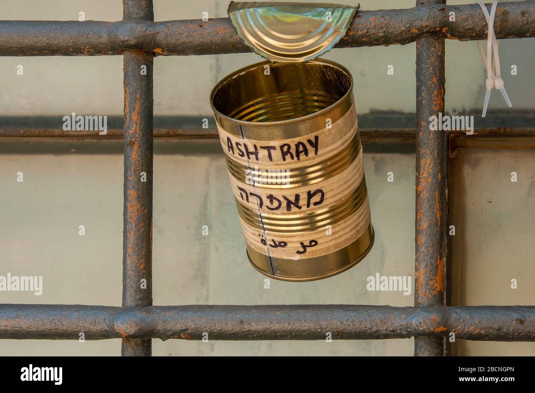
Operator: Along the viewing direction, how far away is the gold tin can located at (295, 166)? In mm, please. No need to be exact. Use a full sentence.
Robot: In this image, the depth of the gold tin can located at (295, 166) is roughly 464 mm.
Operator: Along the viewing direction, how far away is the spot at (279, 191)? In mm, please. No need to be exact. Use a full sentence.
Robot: In this image, the depth of the spot at (279, 191) is roughly 470 mm.
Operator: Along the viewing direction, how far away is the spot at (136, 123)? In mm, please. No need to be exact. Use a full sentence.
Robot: In this image, the depth of the spot at (136, 123) is roughly 476 mm.
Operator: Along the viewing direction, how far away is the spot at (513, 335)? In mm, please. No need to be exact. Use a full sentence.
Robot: In this image, the depth of the spot at (513, 335) is roughly 459 mm.
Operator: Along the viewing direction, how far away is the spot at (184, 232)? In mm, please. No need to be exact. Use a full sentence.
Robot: In this image, the depth of the spot at (184, 232) is roughly 640 mm.
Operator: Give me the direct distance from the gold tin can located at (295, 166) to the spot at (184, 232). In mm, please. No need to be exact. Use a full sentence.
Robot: The gold tin can located at (295, 166) and the spot at (184, 232) are 198 mm apart.
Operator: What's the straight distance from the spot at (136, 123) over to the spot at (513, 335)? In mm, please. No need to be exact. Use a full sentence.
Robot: Measured point to point, the spot at (136, 123) and the spot at (513, 335) are 242 mm apart.
